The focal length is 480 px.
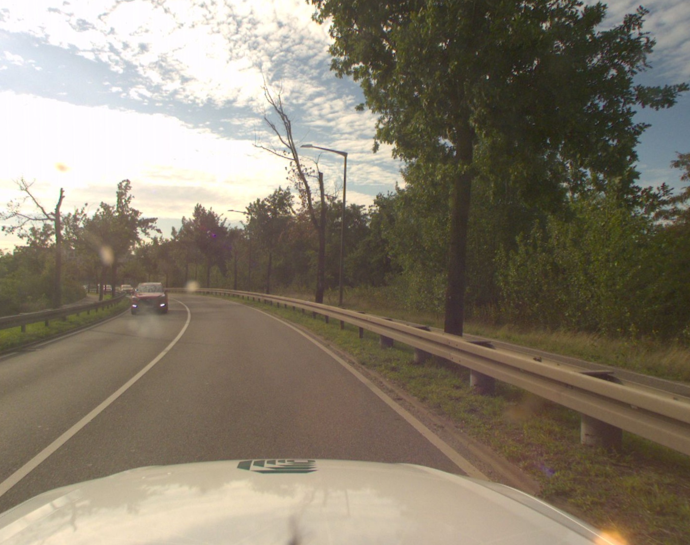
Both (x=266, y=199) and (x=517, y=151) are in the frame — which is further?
(x=266, y=199)

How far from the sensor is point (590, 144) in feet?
22.9

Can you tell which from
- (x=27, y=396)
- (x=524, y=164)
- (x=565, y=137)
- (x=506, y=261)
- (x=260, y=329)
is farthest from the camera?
(x=506, y=261)

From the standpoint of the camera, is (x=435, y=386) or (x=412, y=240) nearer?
(x=435, y=386)

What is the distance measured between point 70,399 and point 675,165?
1810 centimetres

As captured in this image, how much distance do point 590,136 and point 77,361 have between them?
9.73 m

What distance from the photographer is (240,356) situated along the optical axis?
980 cm

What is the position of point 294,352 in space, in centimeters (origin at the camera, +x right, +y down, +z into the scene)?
(-116, 173, 1028)

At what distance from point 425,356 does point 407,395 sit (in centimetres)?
197

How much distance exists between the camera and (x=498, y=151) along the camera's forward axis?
8.60 metres

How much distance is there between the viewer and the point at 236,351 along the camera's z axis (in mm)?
10577

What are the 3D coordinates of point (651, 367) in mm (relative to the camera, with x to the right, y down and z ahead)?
(4700, 1491, 8368)

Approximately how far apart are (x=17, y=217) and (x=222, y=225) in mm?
36202

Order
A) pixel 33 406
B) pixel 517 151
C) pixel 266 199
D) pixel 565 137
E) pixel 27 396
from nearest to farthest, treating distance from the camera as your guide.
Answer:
1. pixel 33 406
2. pixel 27 396
3. pixel 565 137
4. pixel 517 151
5. pixel 266 199

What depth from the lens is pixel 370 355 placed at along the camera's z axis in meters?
9.10

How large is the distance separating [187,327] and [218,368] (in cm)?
900

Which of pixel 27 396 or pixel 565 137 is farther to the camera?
pixel 565 137

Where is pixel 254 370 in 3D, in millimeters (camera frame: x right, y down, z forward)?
(-1627, 1687, 8136)

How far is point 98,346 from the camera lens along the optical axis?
11646mm

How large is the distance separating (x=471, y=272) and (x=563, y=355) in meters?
7.26

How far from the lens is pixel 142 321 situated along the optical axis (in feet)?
63.8

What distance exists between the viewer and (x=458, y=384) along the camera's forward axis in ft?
21.3

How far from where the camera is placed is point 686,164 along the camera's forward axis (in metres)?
16.6
